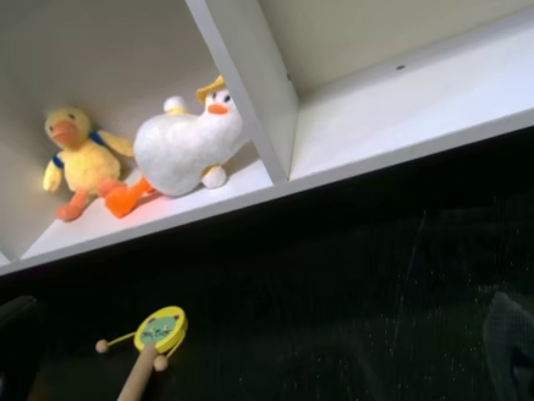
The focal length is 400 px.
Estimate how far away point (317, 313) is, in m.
0.308
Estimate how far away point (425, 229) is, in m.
0.331
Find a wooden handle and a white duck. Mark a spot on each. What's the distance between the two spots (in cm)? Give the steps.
Wooden handle: pixel (141, 374), depth ≈ 31.7 cm
White duck: pixel (186, 143), depth ≈ 34.7 cm
Gap in the image plane ≈ 19.0 cm
Depth gap = 34.7 − 31.7 = 3.0 cm
Straight-line distance = √(gap in the image plane² + depth gap²) = √(19.0² + 3.0²) = 19.2 cm
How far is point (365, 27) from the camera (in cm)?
43.3
